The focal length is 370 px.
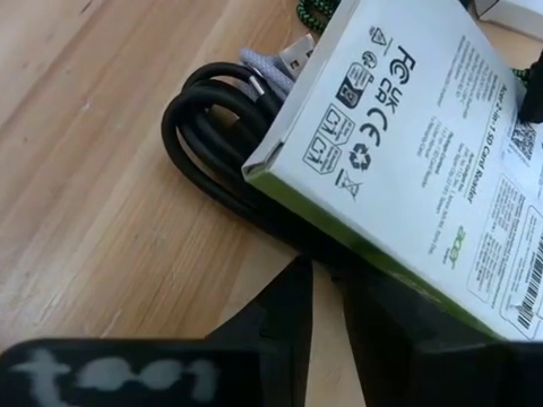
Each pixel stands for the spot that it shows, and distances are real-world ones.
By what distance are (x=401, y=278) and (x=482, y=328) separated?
0.033m

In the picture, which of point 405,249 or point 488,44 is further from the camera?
point 488,44

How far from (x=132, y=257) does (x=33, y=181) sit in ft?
0.111

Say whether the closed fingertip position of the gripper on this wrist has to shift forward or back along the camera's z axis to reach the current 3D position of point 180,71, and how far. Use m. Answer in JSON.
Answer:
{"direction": "forward", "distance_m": 0.022}

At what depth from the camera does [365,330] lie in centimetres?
8.1

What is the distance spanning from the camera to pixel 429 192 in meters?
0.097

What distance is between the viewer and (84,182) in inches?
4.31

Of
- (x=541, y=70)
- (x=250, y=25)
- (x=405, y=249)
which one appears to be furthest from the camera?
(x=250, y=25)

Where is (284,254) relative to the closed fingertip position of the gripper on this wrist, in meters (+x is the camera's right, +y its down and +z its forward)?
(-0.014, -0.003, 0.014)

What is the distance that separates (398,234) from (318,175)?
0.027 metres

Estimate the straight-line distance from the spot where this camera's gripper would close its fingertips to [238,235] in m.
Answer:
0.032

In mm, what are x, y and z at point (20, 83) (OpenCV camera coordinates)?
(-73, -35, 112)

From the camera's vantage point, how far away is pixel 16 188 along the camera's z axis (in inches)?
4.08

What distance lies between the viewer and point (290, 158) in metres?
0.079

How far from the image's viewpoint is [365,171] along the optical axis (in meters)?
0.088

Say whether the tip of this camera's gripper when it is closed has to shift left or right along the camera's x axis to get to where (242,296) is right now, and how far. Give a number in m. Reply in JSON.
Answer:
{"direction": "left", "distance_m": 0.027}

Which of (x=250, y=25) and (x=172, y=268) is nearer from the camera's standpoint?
(x=172, y=268)

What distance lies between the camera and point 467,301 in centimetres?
10.0

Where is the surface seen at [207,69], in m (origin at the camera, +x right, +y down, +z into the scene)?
(-0.021, -0.044, 0.122)

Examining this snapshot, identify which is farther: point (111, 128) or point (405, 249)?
point (111, 128)

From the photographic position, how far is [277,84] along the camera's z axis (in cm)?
12.7

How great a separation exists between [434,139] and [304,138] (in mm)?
44

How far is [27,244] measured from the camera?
100mm

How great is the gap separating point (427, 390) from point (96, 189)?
0.324 feet

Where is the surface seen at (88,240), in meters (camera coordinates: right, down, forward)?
(-0.051, 0.010, 0.105)

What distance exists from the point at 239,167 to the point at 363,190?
4.1cm

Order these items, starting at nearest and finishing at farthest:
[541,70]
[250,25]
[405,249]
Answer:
[405,249]
[541,70]
[250,25]
